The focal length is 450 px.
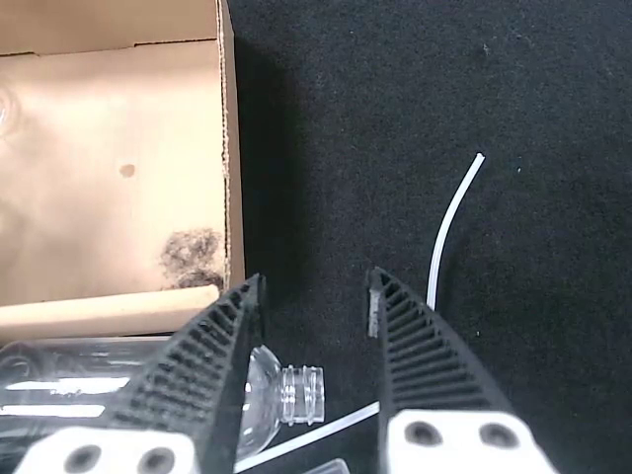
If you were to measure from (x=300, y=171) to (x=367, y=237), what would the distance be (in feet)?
0.144

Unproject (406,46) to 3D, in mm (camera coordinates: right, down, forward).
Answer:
(48, -93, 227)

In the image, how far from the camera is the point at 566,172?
203 mm

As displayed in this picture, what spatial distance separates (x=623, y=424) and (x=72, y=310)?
0.202 m

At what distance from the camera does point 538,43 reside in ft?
0.740

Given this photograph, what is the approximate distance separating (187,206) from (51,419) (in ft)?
0.311

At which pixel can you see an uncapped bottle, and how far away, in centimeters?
(286, 387), 15.3 centimeters

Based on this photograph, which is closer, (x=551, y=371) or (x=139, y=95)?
(x=551, y=371)

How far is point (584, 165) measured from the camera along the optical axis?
203 mm

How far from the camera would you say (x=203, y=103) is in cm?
21.7

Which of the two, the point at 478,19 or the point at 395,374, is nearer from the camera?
the point at 395,374

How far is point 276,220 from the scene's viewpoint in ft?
0.653

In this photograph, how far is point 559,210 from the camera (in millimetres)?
197

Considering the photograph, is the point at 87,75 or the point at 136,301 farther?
the point at 87,75

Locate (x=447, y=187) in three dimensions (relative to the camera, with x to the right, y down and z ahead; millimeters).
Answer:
(62, -20, 202)

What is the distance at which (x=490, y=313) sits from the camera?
0.603 feet

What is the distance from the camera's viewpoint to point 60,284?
0.192m

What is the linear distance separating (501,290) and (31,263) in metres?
0.201
